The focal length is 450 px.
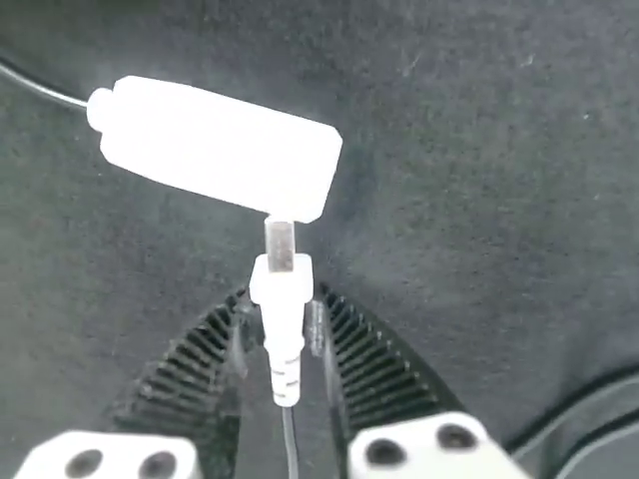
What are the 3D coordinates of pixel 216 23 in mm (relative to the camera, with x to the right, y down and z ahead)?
(-24, -53, 113)

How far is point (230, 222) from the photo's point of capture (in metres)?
0.139

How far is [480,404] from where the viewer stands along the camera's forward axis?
16.6 centimetres

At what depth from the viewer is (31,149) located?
13.3cm

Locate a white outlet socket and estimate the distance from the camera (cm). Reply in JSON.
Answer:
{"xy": [215, 150], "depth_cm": 9.4}

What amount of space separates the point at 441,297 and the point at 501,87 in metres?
0.066

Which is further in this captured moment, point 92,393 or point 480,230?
point 92,393

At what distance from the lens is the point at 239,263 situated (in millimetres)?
146

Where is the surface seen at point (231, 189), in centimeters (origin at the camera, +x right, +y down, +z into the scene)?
(-1.7, -1.0, 9.6)

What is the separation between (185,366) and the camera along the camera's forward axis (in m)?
0.096

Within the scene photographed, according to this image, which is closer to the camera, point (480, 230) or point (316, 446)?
point (480, 230)

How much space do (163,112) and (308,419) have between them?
0.131m

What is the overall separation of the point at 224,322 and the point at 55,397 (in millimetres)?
116

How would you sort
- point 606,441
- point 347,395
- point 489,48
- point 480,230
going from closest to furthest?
1. point 347,395
2. point 489,48
3. point 480,230
4. point 606,441

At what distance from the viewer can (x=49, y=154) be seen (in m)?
0.133

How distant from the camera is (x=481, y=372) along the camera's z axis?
0.523ft

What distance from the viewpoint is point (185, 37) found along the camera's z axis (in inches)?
4.55

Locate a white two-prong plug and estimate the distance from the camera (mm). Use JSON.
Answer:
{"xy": [281, 274], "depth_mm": 114}

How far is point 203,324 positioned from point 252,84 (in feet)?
0.207
